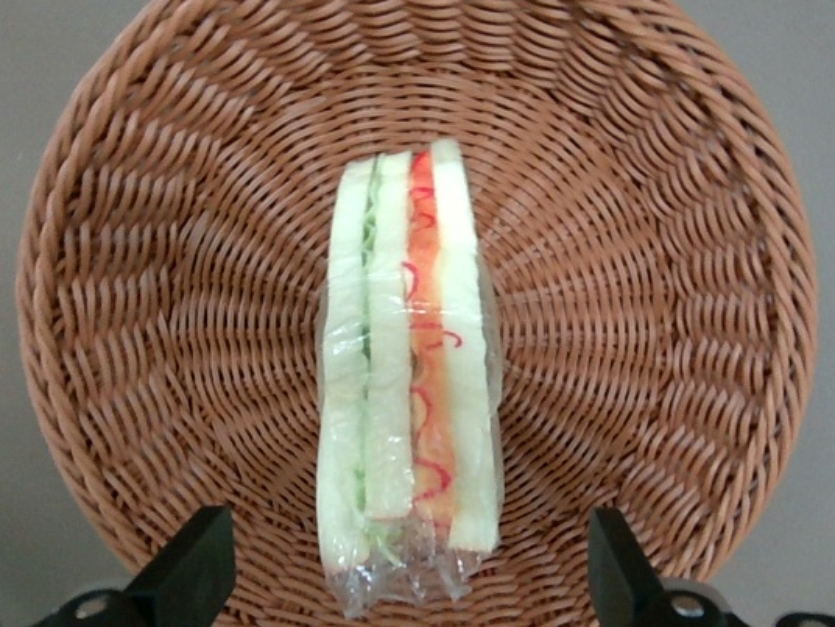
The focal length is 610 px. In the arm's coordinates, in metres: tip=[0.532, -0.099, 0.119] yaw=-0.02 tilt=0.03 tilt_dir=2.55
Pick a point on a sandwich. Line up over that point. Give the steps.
Sandwich: pixel (410, 364)
Going straight down, the gripper lands at: (415, 518)
Gap right in the picture ≈ -0.003 m
Gap up in the picture ≈ 0.038 m
Picture right, in the arm's axes = (cos(yaw), sin(yaw)) = (cos(-0.02), sin(-0.02)) = (1.000, -0.020)
Picture up, in the arm's axes = (-sin(yaw), cos(yaw)) = (0.020, 1.000)
Move = gap right · picture right + gap up · picture up = -0.003 · (1.000, -0.020) + 0.038 · (0.020, 1.000) = (-0.002, 0.038) m
Goal = tip + move = (0.532, -0.099) + (-0.002, 0.038) = (0.530, -0.061) m
Length of the move = √((-0.002)² + 0.038²) = 0.038 m
Already lined up (within 0.02 m)? 0.038 ≥ 0.02, so no
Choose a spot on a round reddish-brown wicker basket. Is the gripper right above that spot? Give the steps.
Round reddish-brown wicker basket: pixel (659, 253)
Going straight down, the gripper lands at: (415, 518)
Gap right in the picture ≈ 0.095 m
Gap up in the picture ≈ 0.067 m
Picture right, in the arm's axes = (cos(yaw), sin(yaw)) = (cos(-0.02), sin(-0.02)) = (1.000, -0.020)
Picture up, in the arm's axes = (-sin(yaw), cos(yaw)) = (0.020, 1.000)
Move = gap right · picture right + gap up · picture up = 0.095 · (1.000, -0.020) + 0.067 · (0.020, 1.000) = (0.096, 0.065) m
Goal = tip + move = (0.532, -0.099) + (0.096, 0.065) = (0.628, -0.034) m
Length of the move = √(0.096² + 0.065²) = 0.116 m
Lined up (within 0.02 m)? 0.116 ≥ 0.02, so no
